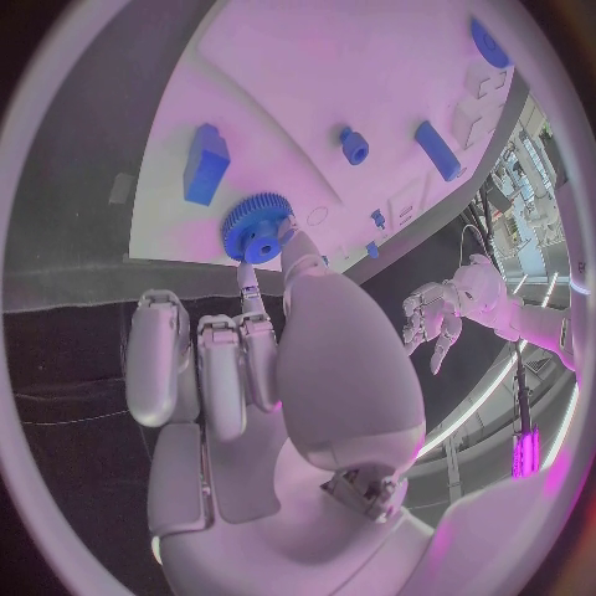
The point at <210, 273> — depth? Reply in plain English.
Roughly 176 mm.
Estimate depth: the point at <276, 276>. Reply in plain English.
It's 248 mm away.
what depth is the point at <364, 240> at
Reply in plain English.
Roughly 274 mm from the viewpoint.
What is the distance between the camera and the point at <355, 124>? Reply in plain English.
The depth is 72 mm.
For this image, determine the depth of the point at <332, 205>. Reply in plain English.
Depth: 154 mm.
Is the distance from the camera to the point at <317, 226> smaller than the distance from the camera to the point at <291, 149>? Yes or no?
no
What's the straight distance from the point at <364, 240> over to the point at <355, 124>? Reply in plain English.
I'd say 223 mm.
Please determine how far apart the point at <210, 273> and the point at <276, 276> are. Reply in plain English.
Around 100 mm, point to point.
